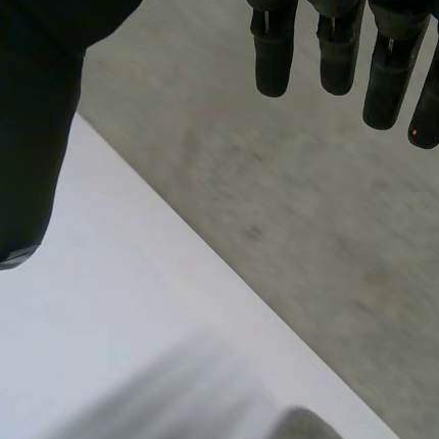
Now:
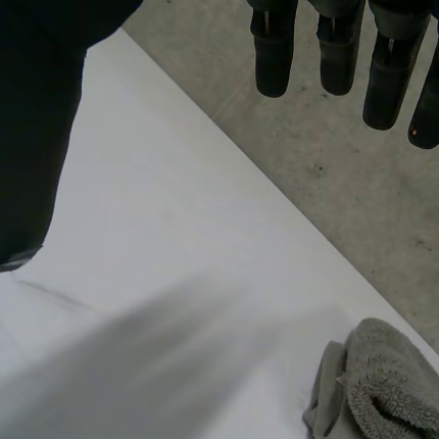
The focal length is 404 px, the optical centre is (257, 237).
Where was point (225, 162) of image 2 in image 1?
[151, 230]
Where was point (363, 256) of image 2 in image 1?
[305, 322]
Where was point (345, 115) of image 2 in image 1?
[280, 177]
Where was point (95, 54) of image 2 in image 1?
hidden
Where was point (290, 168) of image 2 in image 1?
[226, 230]
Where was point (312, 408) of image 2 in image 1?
out of view
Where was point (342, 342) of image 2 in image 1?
[266, 438]
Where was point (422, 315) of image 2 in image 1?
[368, 384]
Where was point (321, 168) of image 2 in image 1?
[257, 231]
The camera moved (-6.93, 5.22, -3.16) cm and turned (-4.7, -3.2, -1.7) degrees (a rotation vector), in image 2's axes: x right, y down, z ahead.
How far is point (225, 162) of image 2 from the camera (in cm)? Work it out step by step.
Same point in image 1: (151, 230)
Lens distortion: small
With the camera's turn undone = (151, 230) rotated by (4.7, 3.2, 1.7) degrees = (175, 194)
Disparity in x = 175 − 225 = -50 px
Pixels from centre = 175 − 257 = -82 px
Depth = (focal length × move right − pixels from centre × move ahead) ÷ disparity = (404 × (-6.93) − (-82) × (-3.16)) ÷ (-50) = (-2799.72 − 259.12) ÷ (-50) = -3058.84 ÷ (-50) = 61.2 cm
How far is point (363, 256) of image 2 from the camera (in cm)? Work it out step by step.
Same point in image 1: (305, 322)
Lens distortion: small
With the camera's turn undone = (305, 322) rotated by (4.7, 3.2, 1.7) degrees = (325, 290)
Disparity in x = 325 − 363 = -38 px
Pixels from centre = 325 − 257 = 68 px
Depth = (focal length × move right − pixels from centre × move ahead) ÷ disparity = (404 × (-6.93) − 68 × (-3.16)) ÷ (-38) = (-2799.72 − (-214.88)) ÷ (-38) = -2584.84 ÷ (-38) = 68.0 cm
